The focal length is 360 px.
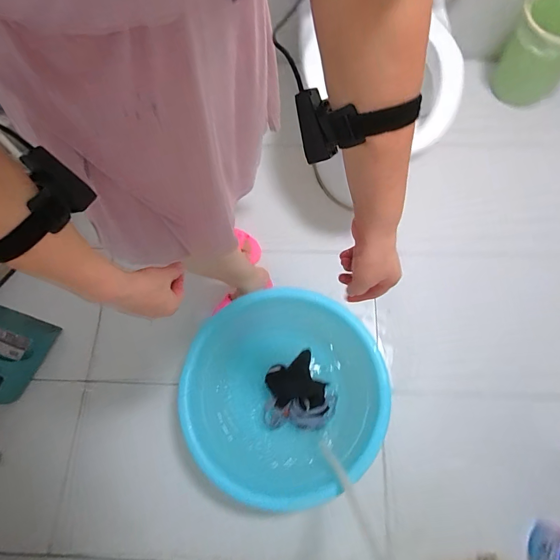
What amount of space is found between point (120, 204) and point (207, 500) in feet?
2.434

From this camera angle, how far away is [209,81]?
41.6 centimetres

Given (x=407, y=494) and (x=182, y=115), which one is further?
(x=407, y=494)

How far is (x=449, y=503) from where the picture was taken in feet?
2.710

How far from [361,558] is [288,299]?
588 millimetres

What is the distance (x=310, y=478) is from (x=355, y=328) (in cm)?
34.9

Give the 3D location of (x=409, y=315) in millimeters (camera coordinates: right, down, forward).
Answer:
(423, 116, 1168)

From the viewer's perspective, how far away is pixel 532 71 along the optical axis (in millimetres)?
1114

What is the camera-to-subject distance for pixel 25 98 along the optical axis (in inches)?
14.83

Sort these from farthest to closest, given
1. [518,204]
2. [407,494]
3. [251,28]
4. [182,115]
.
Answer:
[518,204] > [407,494] > [251,28] > [182,115]

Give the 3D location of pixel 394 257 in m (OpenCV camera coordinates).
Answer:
(0.133, -0.026, 0.417)

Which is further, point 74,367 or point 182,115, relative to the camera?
point 74,367

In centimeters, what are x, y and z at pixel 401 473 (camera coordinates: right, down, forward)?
(29.1, 46.5, 85.6)

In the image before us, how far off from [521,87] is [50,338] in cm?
164.7

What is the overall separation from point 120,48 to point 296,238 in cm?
82.0

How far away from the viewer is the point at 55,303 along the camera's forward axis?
3.444 feet

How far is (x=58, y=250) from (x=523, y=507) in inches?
40.91

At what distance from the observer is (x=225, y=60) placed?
427mm

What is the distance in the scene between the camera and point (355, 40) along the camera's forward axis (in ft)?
0.904

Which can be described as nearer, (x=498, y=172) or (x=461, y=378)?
(x=461, y=378)

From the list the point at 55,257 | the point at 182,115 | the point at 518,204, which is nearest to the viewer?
the point at 55,257

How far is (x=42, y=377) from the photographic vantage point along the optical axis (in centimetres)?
95.5

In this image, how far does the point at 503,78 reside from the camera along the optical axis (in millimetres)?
1199
